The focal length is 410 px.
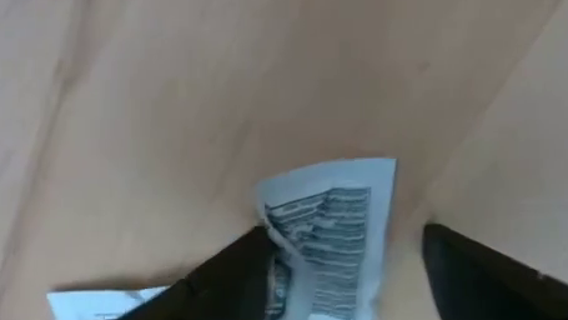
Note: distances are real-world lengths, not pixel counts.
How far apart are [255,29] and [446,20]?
0.136ft

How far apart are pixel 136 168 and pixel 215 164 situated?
2.0 cm

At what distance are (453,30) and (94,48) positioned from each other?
0.080 metres

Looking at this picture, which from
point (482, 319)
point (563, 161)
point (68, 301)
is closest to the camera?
point (482, 319)

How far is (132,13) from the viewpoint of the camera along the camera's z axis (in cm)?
9.1

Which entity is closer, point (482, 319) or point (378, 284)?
point (482, 319)

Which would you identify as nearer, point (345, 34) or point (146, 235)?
point (345, 34)

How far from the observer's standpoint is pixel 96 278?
117 mm

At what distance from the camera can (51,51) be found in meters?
0.096

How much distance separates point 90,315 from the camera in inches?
4.62

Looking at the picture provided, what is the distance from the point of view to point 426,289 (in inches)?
4.30

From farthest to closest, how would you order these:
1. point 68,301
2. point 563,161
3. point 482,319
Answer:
1. point 68,301
2. point 563,161
3. point 482,319

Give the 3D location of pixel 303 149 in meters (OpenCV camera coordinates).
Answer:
(0.005, -0.003, 0.098)

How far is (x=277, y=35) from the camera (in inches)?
3.53

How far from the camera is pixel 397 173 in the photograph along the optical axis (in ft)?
0.322

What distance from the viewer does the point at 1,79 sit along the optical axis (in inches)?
3.89

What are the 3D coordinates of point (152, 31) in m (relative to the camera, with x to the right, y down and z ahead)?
(-0.029, -0.028, 0.092)

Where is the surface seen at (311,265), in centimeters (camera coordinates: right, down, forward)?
(0.7, 2.8, 10.7)

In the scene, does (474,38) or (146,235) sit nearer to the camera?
(474,38)

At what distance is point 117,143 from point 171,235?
0.091ft

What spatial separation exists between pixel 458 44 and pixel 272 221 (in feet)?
0.199

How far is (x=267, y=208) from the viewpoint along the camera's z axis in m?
0.102

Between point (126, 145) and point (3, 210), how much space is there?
0.041m
